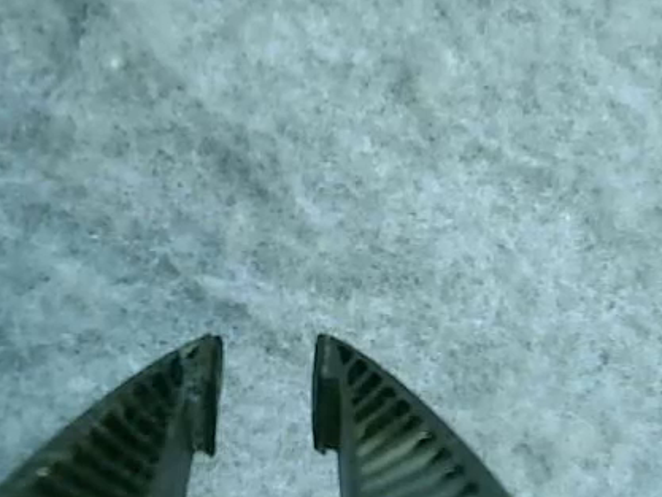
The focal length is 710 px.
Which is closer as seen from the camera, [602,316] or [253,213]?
[253,213]

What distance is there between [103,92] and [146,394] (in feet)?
0.208

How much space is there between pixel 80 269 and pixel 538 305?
0.328 ft

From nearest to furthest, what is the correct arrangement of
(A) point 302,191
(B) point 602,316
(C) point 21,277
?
1. (C) point 21,277
2. (A) point 302,191
3. (B) point 602,316

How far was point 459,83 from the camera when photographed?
16.6cm

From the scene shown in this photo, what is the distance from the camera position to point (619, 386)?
17.0cm

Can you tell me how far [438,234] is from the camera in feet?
0.520

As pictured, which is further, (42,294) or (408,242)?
(408,242)

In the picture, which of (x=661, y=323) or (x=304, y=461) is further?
(x=661, y=323)

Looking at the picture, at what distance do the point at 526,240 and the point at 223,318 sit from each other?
0.237 feet

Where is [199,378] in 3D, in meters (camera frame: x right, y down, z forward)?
(-0.020, 0.020, 0.108)

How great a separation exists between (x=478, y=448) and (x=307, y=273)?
53mm

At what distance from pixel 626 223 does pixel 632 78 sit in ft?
0.123

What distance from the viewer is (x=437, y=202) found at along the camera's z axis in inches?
6.27

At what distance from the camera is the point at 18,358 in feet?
0.414

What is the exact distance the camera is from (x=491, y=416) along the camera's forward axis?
15.8 cm

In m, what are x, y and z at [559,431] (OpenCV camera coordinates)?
(0.050, 0.040, 0.163)

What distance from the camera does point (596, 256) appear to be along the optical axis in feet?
0.566

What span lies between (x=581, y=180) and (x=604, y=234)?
14 mm

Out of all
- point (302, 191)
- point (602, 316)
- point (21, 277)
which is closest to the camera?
point (21, 277)

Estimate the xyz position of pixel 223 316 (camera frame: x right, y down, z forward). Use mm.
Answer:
(-21, 13, 140)

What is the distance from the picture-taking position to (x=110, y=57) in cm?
13.8

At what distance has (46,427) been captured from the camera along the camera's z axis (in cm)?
12.7
